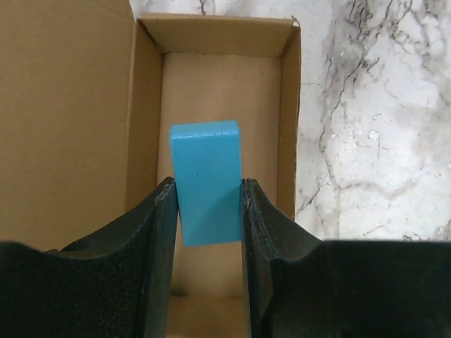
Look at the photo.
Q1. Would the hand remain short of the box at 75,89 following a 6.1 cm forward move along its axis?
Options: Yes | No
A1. No

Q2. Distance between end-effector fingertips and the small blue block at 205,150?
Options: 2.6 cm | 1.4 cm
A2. 2.6 cm

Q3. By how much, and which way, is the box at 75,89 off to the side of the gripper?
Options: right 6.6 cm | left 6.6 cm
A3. left 6.6 cm

